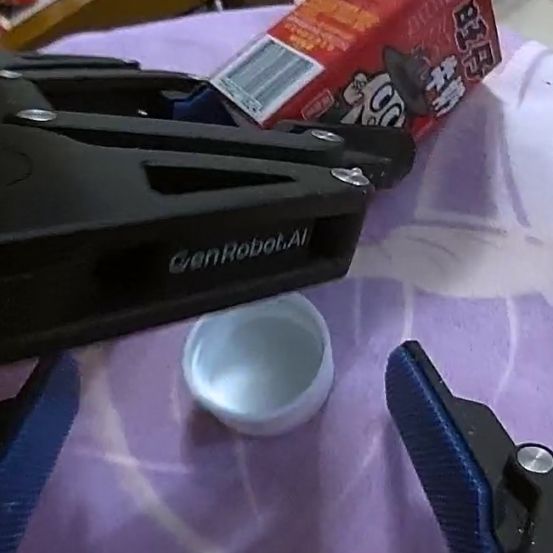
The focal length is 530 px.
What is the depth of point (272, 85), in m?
0.145
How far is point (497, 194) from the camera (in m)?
0.161
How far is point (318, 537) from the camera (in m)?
0.119
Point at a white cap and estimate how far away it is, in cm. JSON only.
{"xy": [258, 364], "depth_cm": 15.0}
